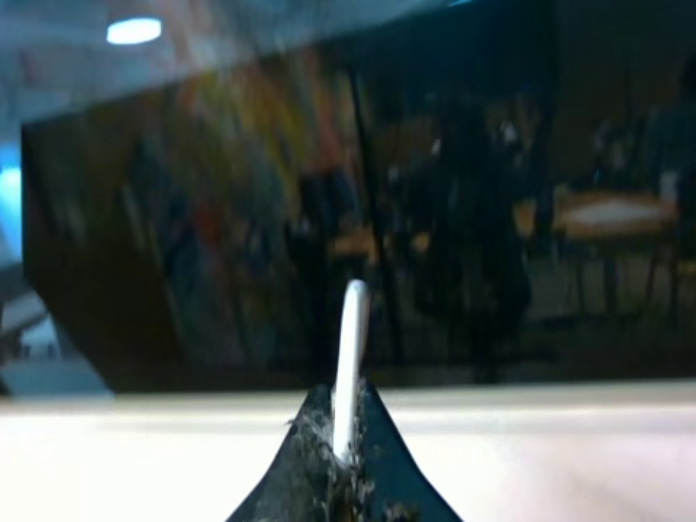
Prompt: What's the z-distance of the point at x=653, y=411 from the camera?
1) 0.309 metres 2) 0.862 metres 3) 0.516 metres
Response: 3) 0.516 metres

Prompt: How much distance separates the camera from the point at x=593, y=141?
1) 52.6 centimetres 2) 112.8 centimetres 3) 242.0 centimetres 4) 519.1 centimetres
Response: 1) 52.6 centimetres

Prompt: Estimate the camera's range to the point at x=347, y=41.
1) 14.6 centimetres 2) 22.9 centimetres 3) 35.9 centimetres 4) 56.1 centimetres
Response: 4) 56.1 centimetres

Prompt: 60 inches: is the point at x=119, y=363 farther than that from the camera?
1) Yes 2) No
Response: 2) No

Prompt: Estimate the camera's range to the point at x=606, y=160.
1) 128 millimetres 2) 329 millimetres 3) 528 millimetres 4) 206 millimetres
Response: 3) 528 millimetres

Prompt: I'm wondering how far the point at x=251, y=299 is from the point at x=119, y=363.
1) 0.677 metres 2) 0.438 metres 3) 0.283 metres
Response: 3) 0.283 metres

